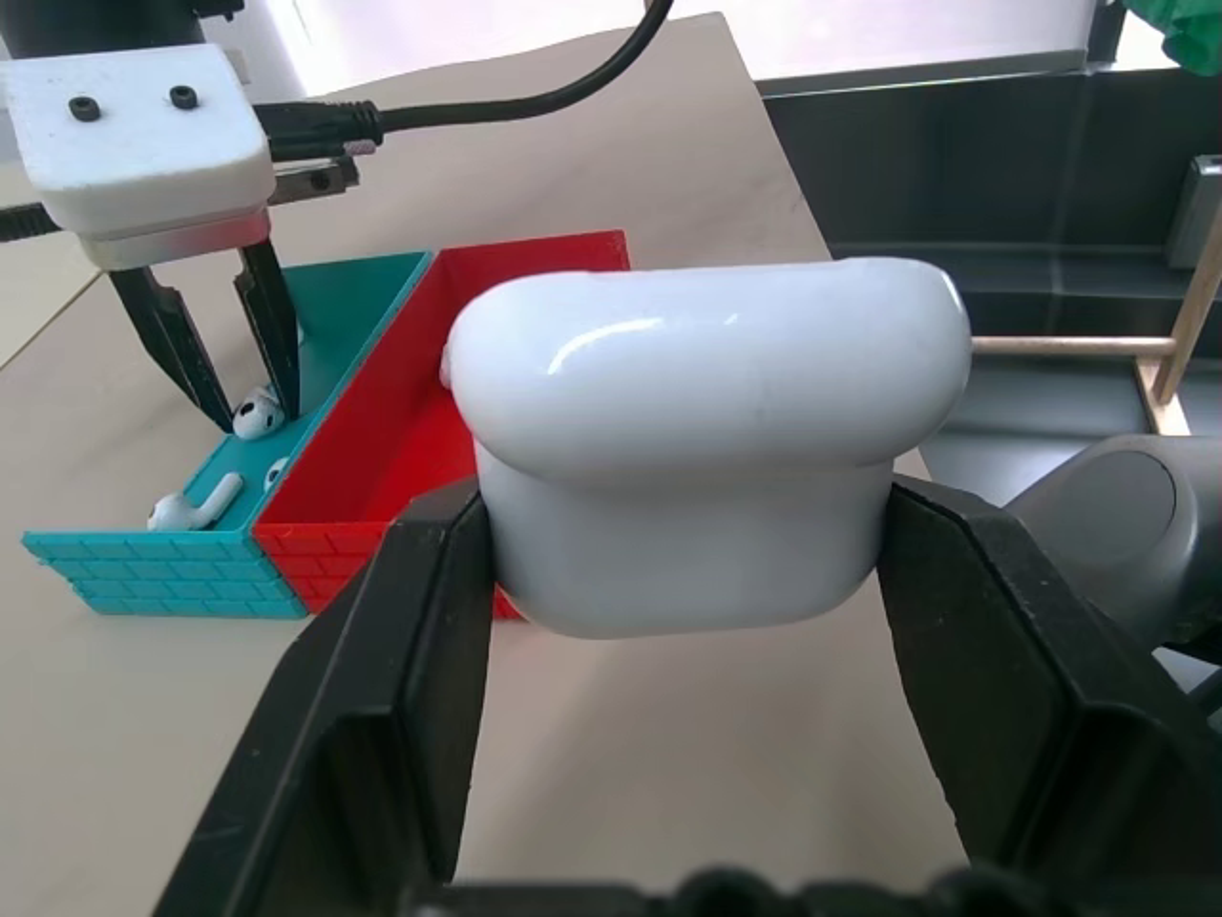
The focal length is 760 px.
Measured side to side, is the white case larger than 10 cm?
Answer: No.
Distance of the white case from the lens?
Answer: Around 7.2 cm.
